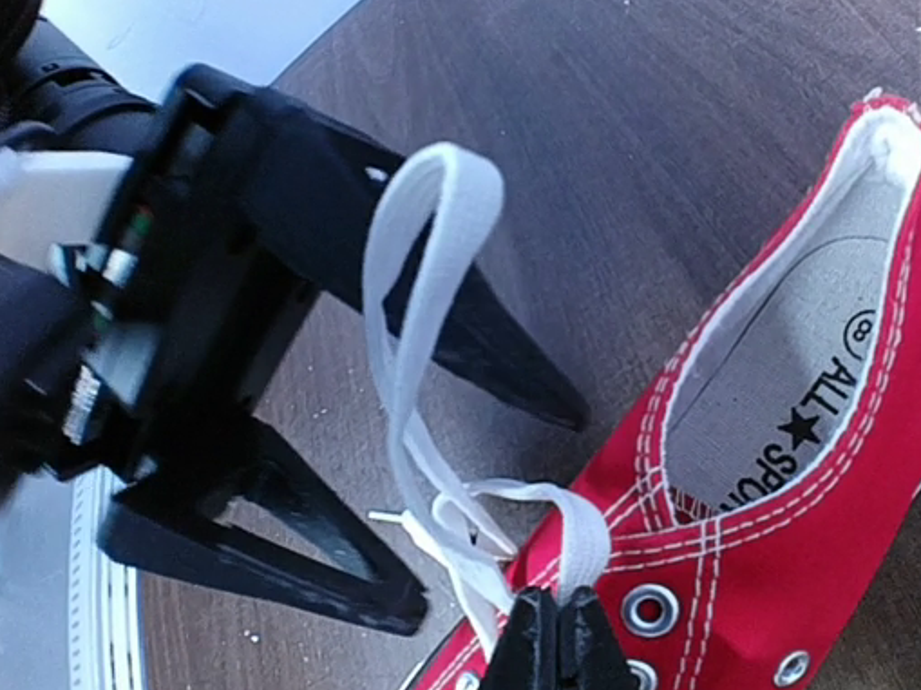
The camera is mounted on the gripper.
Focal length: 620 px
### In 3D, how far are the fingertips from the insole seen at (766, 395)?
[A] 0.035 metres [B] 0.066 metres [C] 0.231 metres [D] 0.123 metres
[B]

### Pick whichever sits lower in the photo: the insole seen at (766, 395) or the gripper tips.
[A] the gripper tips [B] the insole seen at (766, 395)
[A]

